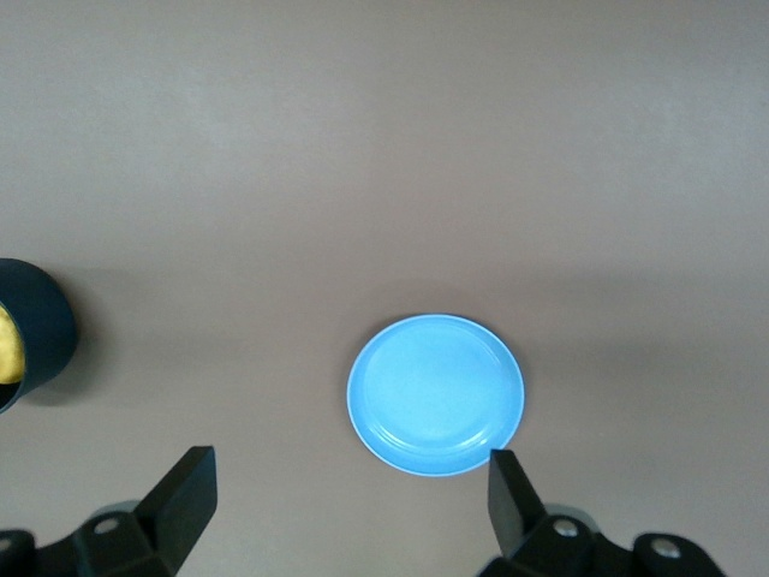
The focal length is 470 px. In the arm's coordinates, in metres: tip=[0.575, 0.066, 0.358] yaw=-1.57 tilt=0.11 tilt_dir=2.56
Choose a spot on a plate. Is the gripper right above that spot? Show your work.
Plate: at (436, 384)
Going straight down, the gripper lands at: (394, 276)
Gap right in the image ~ 0.048 m
Gap up in the image ~ -0.123 m
Image right, in the arm's axes = (cos(yaw), sin(yaw)) = (cos(-1.57), sin(-1.57)) = (0.001, -1.000)
Image up, in the arm's axes = (-sin(yaw), cos(yaw)) = (1.000, 0.001)
Move = gap right * image right + gap up * image up = 0.048 * (0.001, -1.000) + (-0.123) * (1.000, 0.001) = (-0.123, -0.048) m
Target = tip + move = (0.575, 0.066) + (-0.123, -0.048) = (0.452, 0.018) m
Length of the move = sqrt((-0.123)**2 + (-0.048)**2) = 0.132 m
Lined up (within 0.02 m)? 0.132 >= 0.02, so no
